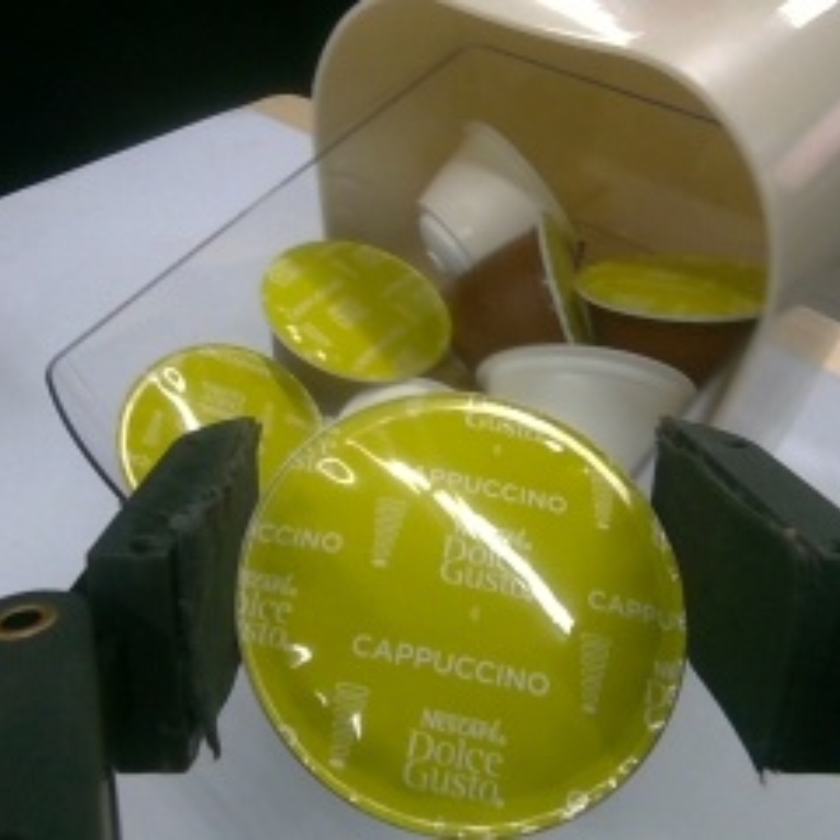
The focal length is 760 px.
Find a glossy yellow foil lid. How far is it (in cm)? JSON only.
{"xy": [463, 621], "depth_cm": 8.4}
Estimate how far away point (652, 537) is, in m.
0.087
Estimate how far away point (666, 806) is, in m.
0.247
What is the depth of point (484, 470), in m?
0.089
